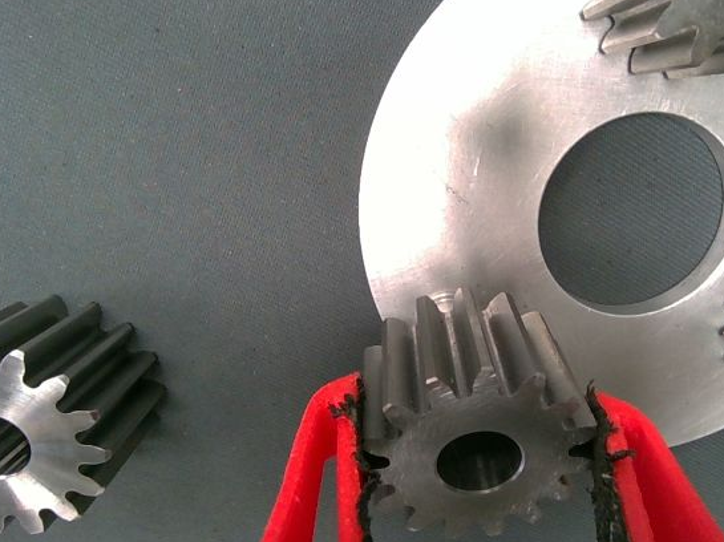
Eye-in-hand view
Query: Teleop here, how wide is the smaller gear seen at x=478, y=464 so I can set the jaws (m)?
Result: about 0.038 metres
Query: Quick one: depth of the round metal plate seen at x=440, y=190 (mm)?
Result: about 126 millimetres
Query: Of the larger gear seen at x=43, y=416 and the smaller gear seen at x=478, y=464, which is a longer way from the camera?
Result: the larger gear
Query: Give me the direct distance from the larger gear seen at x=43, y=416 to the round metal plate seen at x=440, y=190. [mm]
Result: about 103 millimetres
